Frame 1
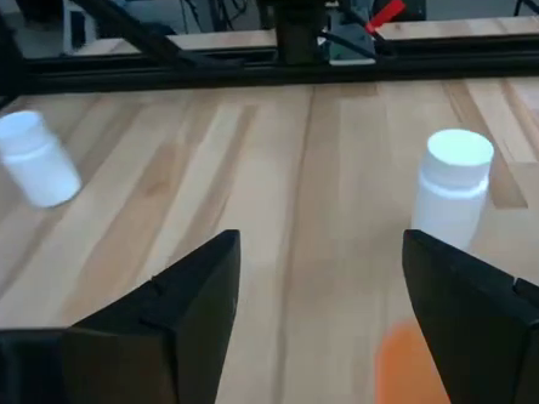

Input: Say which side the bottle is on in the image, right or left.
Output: left
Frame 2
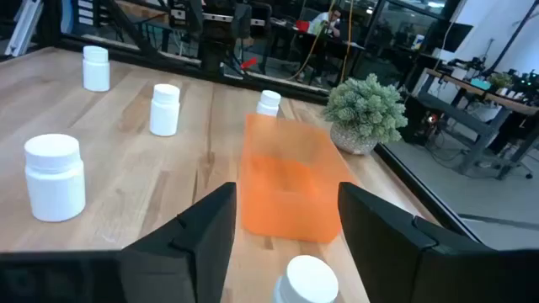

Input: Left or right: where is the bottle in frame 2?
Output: left
